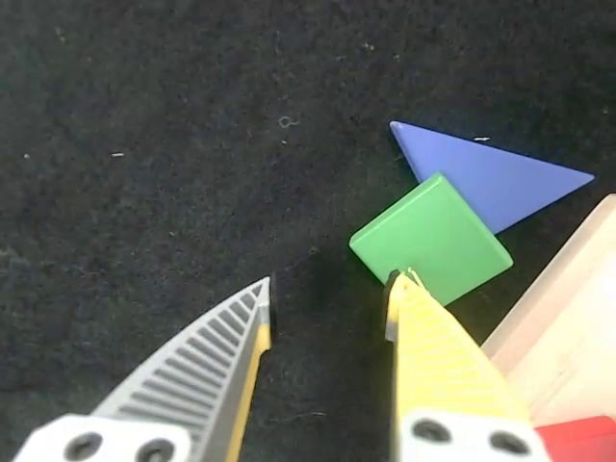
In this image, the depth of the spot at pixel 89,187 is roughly 5.5in.
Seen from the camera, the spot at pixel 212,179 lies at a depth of 5.5in.
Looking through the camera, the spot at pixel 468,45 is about 5.3in away.
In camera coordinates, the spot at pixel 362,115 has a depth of 5.4in.
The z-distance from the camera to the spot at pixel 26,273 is 5.7in.
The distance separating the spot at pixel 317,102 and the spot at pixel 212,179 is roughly 1.6in.
